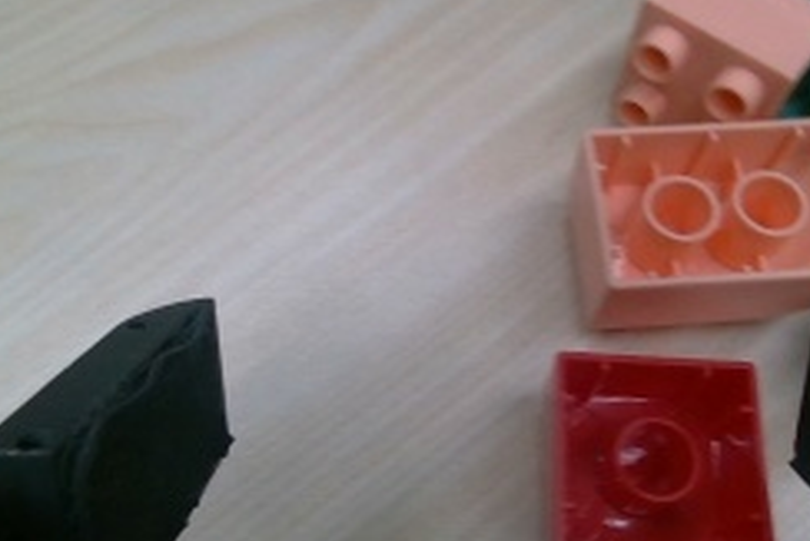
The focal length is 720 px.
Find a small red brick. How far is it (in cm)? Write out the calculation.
Location: (665, 456)
Edge pixels: (554, 457), (766, 466)
Span in pixels = √((766 − 554)² + (466 − 457)²) = 212 px
True span ≈ 3.3 cm
Distance = focal length × true span / span in pixels = 720 × 3.3 / 212 = 11.2 cm
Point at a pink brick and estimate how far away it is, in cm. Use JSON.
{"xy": [731, 220], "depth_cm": 12.8}
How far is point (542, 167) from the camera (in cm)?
15.6
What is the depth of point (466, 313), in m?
0.143
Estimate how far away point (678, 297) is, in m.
0.124
